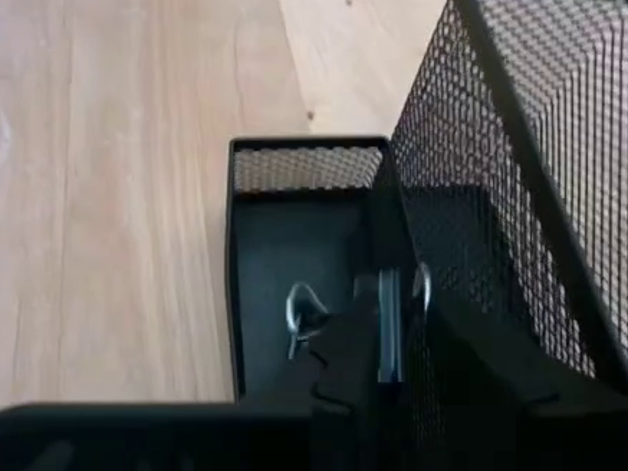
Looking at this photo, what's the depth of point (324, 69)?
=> 8.6 inches.
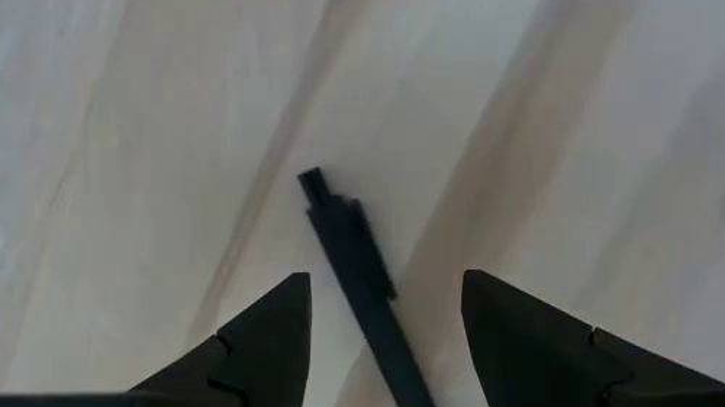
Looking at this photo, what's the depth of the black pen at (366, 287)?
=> 5.1 inches.
